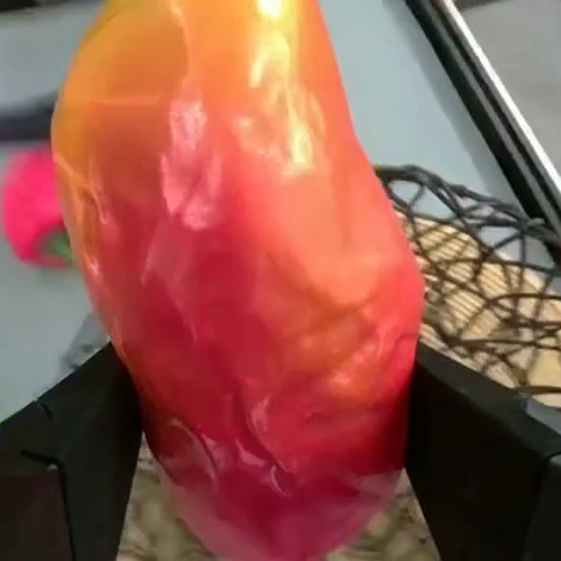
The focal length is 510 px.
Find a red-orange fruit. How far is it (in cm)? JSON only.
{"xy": [240, 265], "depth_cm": 7.1}
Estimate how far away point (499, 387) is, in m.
0.079
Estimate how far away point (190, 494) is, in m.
0.092
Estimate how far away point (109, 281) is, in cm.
7.9
